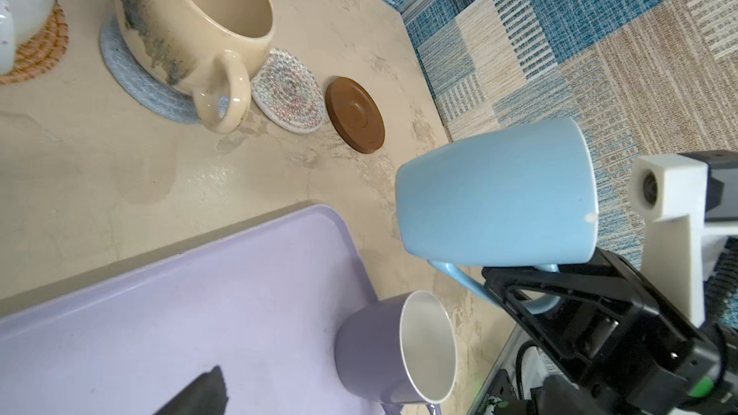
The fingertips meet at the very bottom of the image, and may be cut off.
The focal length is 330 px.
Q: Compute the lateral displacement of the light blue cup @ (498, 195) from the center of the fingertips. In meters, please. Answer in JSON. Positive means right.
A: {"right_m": 0.065}
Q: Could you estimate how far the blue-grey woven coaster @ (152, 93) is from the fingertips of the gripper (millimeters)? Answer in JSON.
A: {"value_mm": 282}
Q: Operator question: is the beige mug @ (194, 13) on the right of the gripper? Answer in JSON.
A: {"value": false}
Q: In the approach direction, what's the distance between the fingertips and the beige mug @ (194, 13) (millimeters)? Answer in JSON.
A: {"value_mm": 179}
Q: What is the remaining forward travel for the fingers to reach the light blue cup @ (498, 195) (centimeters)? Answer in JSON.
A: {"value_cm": 9.6}
